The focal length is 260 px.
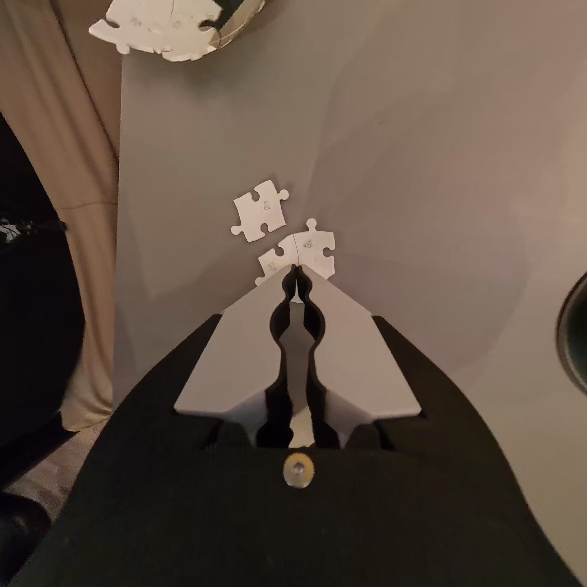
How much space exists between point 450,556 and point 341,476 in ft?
0.061

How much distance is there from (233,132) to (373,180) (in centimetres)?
8.8

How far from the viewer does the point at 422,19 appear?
0.378 feet

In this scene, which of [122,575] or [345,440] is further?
[345,440]

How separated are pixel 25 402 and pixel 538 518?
378mm

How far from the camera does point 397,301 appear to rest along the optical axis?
0.469 feet

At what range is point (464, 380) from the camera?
0.140m

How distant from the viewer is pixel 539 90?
108 mm

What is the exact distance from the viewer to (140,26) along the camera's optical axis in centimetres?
13.4

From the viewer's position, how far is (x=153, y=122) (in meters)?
0.167

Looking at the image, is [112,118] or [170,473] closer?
[170,473]

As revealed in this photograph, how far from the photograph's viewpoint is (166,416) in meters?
0.063

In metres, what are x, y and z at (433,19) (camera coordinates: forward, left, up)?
(0.114, -0.063, 0.123)

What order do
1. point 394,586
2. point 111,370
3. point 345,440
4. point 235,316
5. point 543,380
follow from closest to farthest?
1. point 394,586
2. point 345,440
3. point 235,316
4. point 543,380
5. point 111,370

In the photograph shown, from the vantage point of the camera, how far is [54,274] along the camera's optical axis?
8.65 inches

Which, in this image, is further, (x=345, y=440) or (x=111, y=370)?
(x=111, y=370)

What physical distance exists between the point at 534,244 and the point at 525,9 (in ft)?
0.317

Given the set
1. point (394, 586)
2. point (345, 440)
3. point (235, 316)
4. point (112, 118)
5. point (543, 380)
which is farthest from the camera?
point (112, 118)

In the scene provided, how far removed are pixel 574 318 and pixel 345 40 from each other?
0.561 ft

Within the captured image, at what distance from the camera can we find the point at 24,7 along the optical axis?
189mm

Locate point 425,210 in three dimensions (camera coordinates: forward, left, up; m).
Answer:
(0.130, -0.067, 0.043)

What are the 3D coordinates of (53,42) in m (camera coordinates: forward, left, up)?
(0.194, 0.178, 0.187)

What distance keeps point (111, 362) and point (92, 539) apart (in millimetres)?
257
